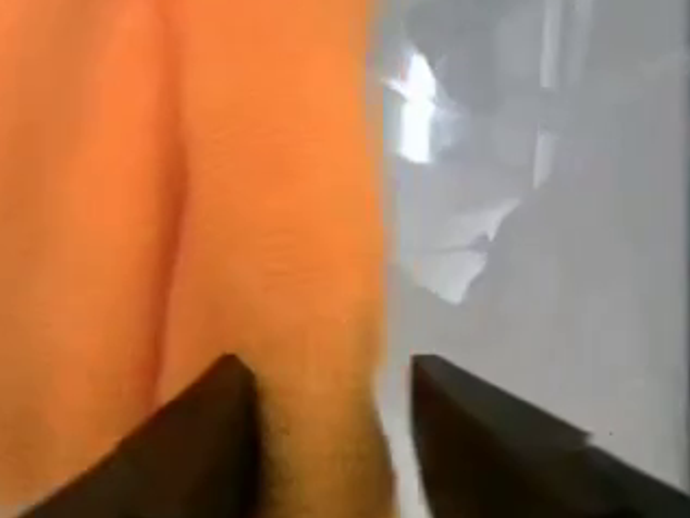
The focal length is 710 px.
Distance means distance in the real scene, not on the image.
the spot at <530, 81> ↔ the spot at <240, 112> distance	0.155 meters.
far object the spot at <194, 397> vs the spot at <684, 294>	The spot at <684, 294>.
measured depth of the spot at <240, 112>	0.113 meters.
